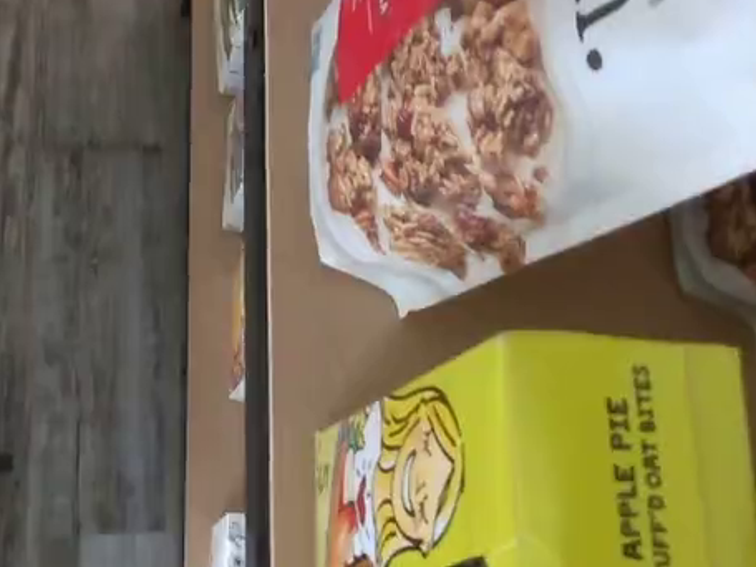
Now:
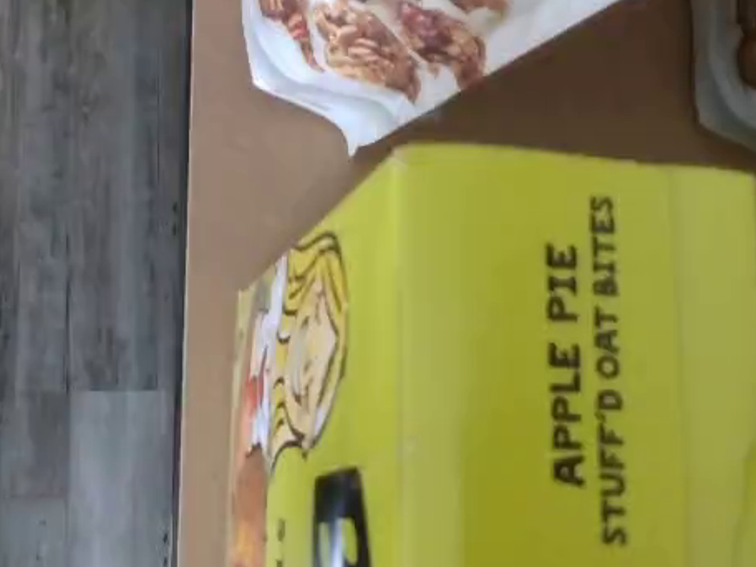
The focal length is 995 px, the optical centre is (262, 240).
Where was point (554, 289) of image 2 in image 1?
[614, 428]
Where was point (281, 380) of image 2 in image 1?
[387, 501]
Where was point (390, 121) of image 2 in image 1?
[440, 293]
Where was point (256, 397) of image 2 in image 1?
[354, 517]
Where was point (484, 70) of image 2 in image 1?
[525, 260]
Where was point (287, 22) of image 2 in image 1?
[355, 216]
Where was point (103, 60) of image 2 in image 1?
[111, 215]
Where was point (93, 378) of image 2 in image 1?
[102, 521]
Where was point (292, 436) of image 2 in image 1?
[407, 543]
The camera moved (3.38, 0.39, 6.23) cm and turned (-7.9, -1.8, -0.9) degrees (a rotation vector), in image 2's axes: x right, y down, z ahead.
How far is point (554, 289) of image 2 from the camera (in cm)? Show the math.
Match in image 1: (614, 428)
Lens distortion: small
Corrected for the turn = (614, 428) rotated by (7.9, 1.8, 0.9) degrees = (641, 296)
Parallax in x = 641 − 554 = 87 px
Pixels from centre = 641 − 262 = 379 px
Depth = (focal length × move right − pixels from centre × move ahead) / parallax = (995 × 3.38 − 379 × 6.23) / 87 = (3363.1 − 2361.17) / 87 = 1001.93 / 87 = 11.5 cm
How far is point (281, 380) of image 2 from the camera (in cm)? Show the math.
Match in image 1: (387, 501)
Lens distortion: small
Corrected for the turn = (387, 501) rotated by (7.9, 1.8, 0.9) degrees = (412, 362)
Parallax in x = 412 − 281 = 131 px
Pixels from centre = 412 − 262 = 150 px
Depth = (focal length × move right − pixels from centre × move ahead) / parallax = (995 × 3.38 − 150 × 6.23) / 131 = (3363.1 − 934.5) / 131 = 2428.6 / 131 = 18.5 cm
